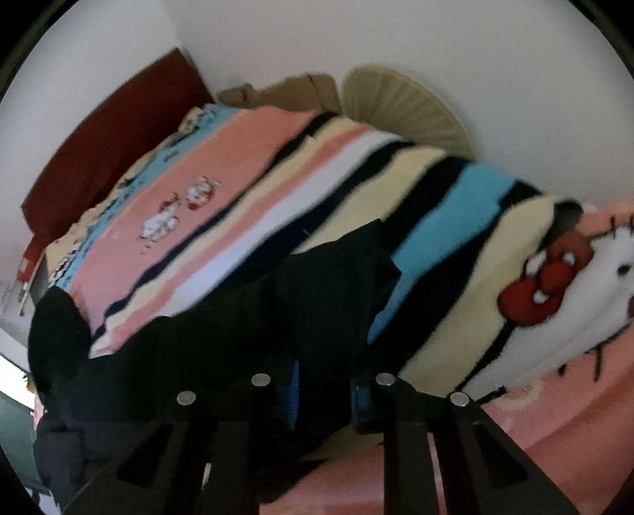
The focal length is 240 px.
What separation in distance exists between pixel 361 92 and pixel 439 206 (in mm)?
307

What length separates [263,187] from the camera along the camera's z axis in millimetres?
345

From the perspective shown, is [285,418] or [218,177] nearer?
[285,418]

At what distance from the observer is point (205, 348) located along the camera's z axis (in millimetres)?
141

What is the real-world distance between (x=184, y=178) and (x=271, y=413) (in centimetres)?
70.6

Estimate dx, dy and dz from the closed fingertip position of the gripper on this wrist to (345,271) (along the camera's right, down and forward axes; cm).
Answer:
(1.2, -3.5, 0.7)

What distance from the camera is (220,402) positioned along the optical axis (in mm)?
65

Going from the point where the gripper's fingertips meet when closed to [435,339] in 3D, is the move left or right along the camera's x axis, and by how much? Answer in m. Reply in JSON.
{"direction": "right", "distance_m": 0.074}

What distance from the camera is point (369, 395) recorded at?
0.075 metres

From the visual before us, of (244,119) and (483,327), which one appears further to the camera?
(244,119)

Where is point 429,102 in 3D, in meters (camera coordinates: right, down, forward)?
(0.151, -0.235, 0.261)

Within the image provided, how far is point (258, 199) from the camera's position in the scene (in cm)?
33.3

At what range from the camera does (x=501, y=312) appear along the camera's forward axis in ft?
0.405

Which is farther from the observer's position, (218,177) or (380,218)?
(218,177)

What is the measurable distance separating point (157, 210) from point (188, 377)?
584mm

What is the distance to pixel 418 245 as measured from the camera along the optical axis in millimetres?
189

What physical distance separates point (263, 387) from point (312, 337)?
0.048 metres

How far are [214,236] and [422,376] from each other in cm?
32.3

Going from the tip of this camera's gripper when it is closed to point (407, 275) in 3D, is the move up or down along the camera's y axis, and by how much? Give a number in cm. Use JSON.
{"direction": "up", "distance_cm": 3.1}

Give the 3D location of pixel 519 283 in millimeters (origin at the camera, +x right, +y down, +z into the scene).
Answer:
(127, 9, 119)

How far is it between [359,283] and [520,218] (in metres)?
0.140

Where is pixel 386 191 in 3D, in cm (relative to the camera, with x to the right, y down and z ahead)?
(6.5, -7.8, 23.2)

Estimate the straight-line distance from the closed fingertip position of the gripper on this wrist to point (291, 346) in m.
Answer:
0.018

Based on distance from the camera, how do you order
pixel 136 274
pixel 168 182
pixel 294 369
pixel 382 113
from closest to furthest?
pixel 294 369 < pixel 382 113 < pixel 136 274 < pixel 168 182

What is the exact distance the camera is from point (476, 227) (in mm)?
165

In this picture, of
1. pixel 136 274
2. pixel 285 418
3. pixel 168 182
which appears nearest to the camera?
pixel 285 418

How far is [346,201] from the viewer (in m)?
0.251
